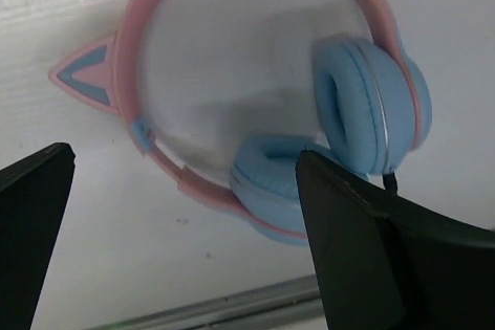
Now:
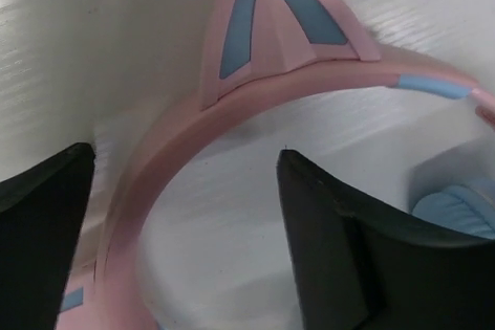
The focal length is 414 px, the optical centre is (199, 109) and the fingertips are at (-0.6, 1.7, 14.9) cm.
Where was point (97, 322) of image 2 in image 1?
[112, 78]
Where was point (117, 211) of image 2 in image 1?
out of view
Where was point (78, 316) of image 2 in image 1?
[98, 70]
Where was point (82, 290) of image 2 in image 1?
[105, 48]
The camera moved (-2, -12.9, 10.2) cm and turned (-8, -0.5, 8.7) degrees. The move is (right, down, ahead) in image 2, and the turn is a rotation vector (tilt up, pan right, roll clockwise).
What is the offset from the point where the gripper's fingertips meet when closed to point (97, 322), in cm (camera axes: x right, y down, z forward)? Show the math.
In image 1: (112, 78)
Lens distortion: small
Corrected for the turn = (112, 78) rotated by (8, 0.5, -8.7) degrees = (106, 33)
Parallax in y = 33 - 322 = -289 px
Pixels from centre = 33 - 109 = -76 px
Depth = (focal length * move down - pixels from centre * move ahead) / parallax = (414 * (-12.9) - (-76) * 10.2) / (-289) = (-5340.6 - (-775.2)) / (-289) = -4565.4 / (-289) = 15.8 cm
Right of the camera = (x - centre x) * depth / focal length = (97 - 199) * 15.8 / 414 = -3.9 cm
Down from the camera = (y - centre y) * depth / focal length = (322 - 109) * 15.8 / 414 = 8.1 cm
Offset = (right, down, depth) - fingertips = (-3.9, 8.1, 15.8) - (-0.6, 1.7, 14.9) = (-3.3, 6.4, 0.9) cm
Would closing now pinch that exact spot? no
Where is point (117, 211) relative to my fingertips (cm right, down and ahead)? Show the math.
In image 1: out of view, so can't triangulate
Depth ~ 13.0 cm
Right of the camera = (x - centre x) * depth / focal length = (117 - 199) * 13.0 / 414 = -2.6 cm
Down from the camera = (y - centre y) * depth / focal length = (211 - 109) * 13.0 / 414 = 3.2 cm
Offset = (right, down, depth) - fingertips = (-2.6, 3.2, 13.0) - (-0.6, 1.7, 14.9) = (-2.0, 1.5, -1.9) cm
Would closing now pinch that exact spot? yes
